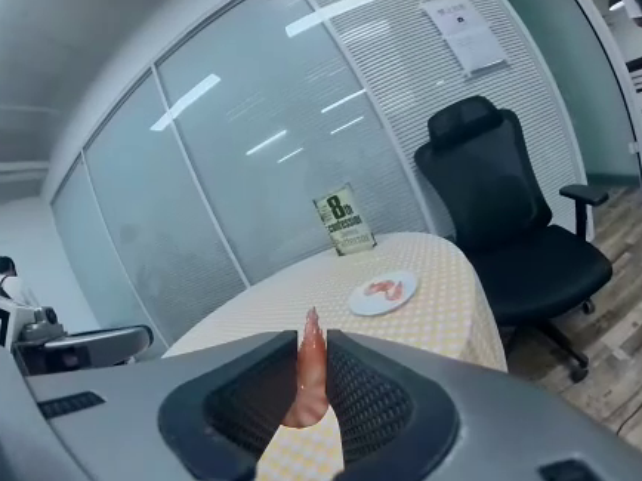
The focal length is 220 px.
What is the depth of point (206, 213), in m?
1.276
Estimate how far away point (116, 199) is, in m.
1.414
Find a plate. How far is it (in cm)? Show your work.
Position in the image: (370, 298)
Edge pixels: (350, 304), (416, 282)
Apparent size = √((416 - 350)² + (304 - 282)²) = 70 px
Real size ≈ 14.7 cm
Distance from the camera = focal length × real size / apparent size = 220 × 14.7 / 70 = 46.2 cm
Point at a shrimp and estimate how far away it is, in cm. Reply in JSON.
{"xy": [311, 403], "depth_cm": 9.5}
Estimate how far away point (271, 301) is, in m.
0.746
